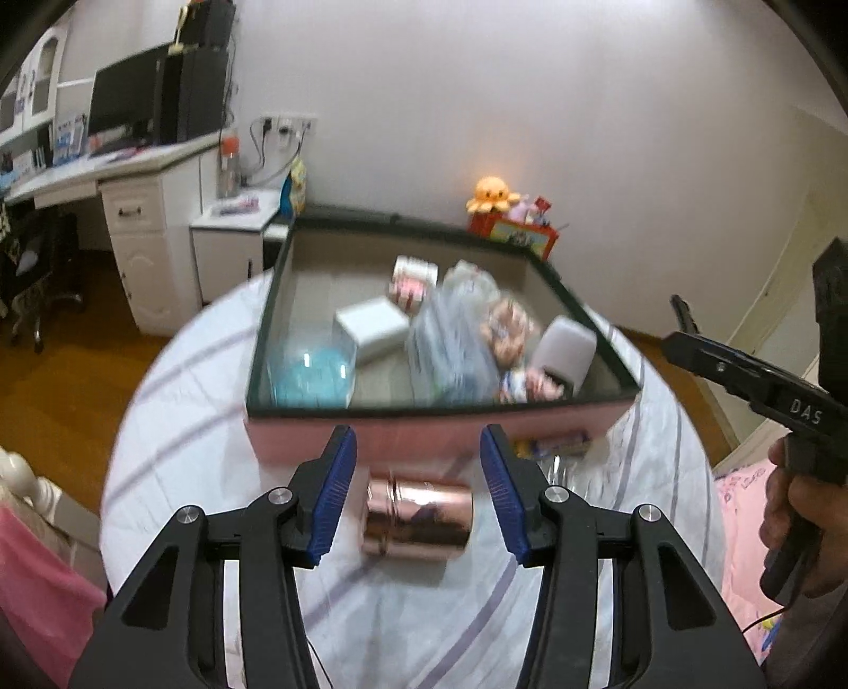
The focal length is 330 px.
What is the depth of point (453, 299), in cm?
22.9
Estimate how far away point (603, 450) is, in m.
0.237
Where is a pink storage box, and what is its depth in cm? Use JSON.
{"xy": [424, 436], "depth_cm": 17.9}
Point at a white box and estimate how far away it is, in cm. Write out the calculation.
Position in the image: (373, 326)
Edges: (363, 302), (388, 354)
Apparent span = sqrt((388 - 363)**2 + (354 - 302)**2) = 58 px
Real span ~ 4.6 cm
Depth = focal length * real span / apparent span = 330 * 4.6 / 58 = 26.2 cm
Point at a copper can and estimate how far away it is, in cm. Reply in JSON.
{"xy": [418, 517], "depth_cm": 13.3}
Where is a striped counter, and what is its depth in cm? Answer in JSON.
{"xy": [175, 424], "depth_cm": 16.8}
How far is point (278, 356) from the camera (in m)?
0.208
